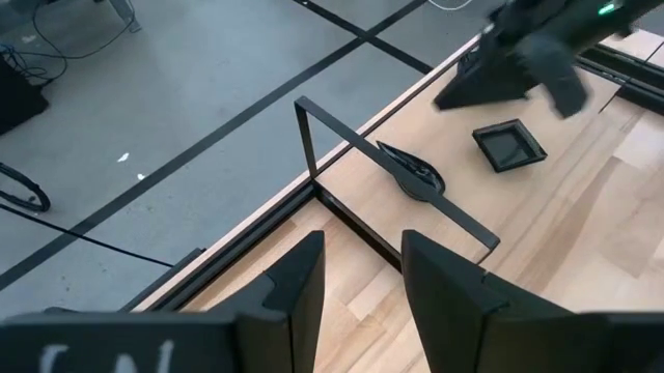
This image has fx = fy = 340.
For alignment with the square plate @ (509,145), the direction of travel is right.
Depth-wise, along the approach, the square plate @ (509,145) lies in front of the fingers by 302 mm.
